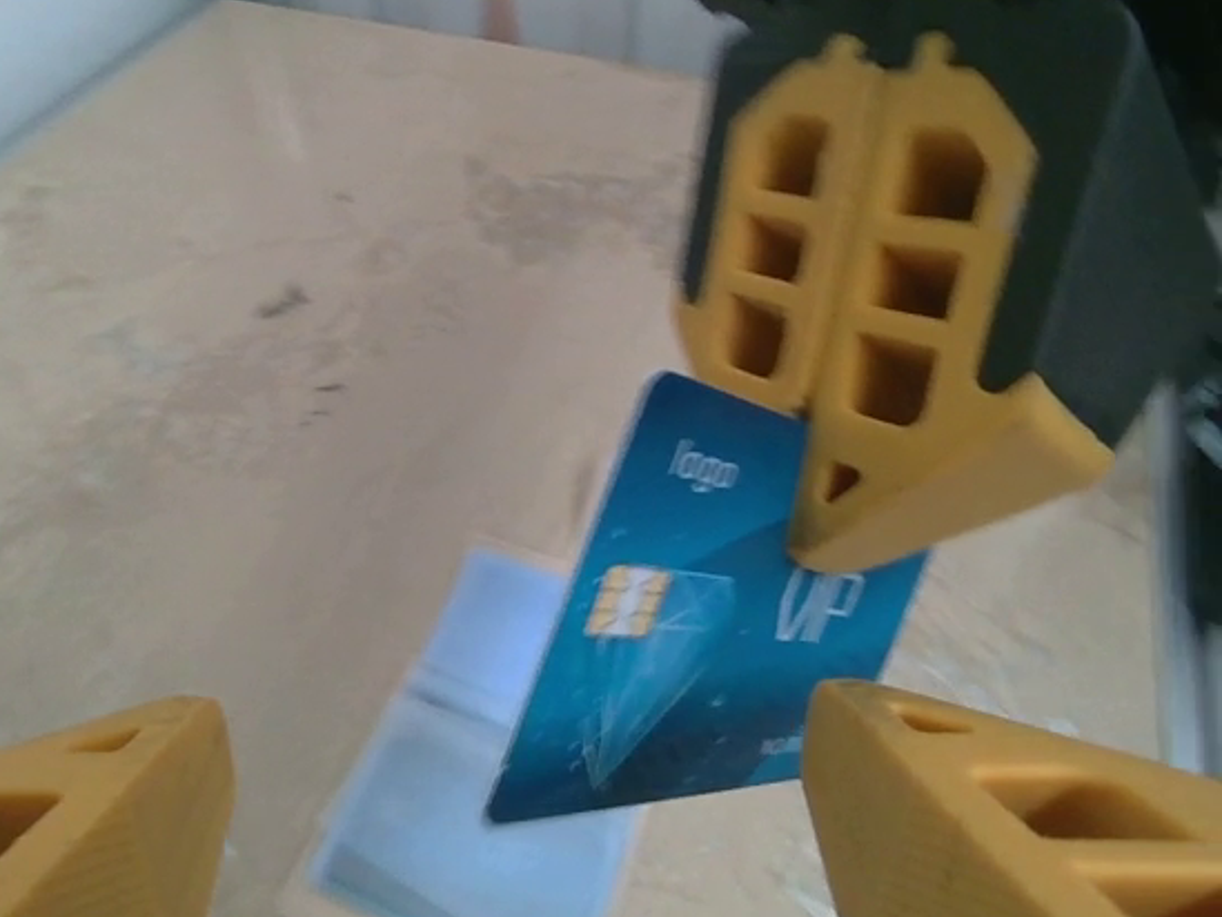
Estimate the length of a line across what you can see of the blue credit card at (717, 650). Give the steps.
True span ≈ 5.2 cm
Edges: (659, 799), (805, 426)
Span in pixels = √((805 - 659)² + (799 - 426)²) = 401 px
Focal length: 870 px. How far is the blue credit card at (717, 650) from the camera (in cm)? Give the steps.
Distance = focal length × true span / span in pixels = 870 × 5.2 / 401 = 11.3 cm
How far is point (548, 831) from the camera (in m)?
0.296
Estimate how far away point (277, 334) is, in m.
0.472
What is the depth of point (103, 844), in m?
0.067
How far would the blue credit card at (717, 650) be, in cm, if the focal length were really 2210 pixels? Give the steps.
Distance = focal length × true span / span in pixels = 2210 × 5.2 / 401 = 28.7 cm
